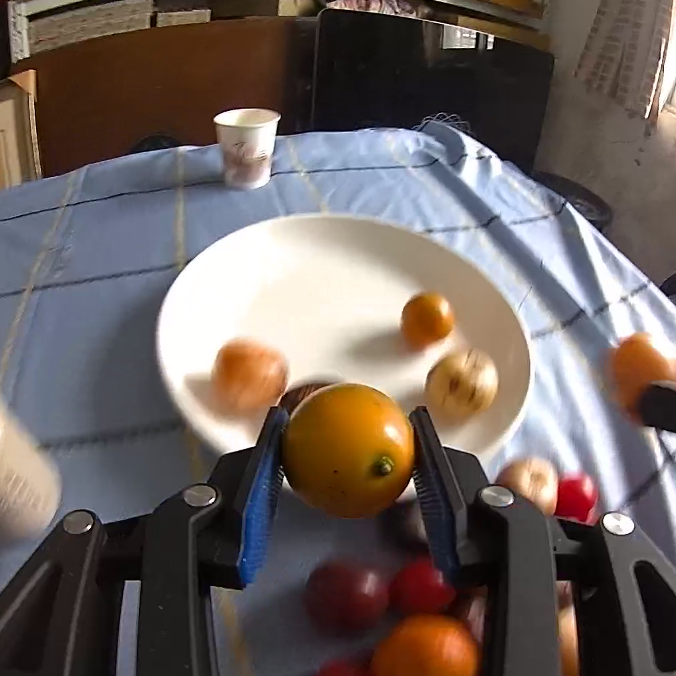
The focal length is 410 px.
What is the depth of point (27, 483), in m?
0.15
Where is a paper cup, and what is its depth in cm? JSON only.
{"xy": [246, 144], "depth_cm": 41.6}
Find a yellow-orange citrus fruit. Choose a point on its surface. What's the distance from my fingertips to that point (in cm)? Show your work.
Where the fingertips would meet: pixel (346, 425), depth ~ 13.1 cm
Yellow-orange citrus fruit: pixel (347, 457), depth ~ 9.4 cm
Forward = object depth - fingertip depth = 9.4 - 13.1 = -3.7 cm
Right of the fingertips ~ 0.0 cm
Down from the fingertips ~ -0.2 cm
Total distance = sqrt(forward**2 + right**2 + down**2) = sqrt((-3.7)**2 + 0.0**2 + (-0.2)**2) = 3.7 cm
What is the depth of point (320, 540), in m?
0.20
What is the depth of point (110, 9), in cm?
78.6
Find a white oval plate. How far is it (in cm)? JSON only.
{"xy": [325, 272], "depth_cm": 34.8}
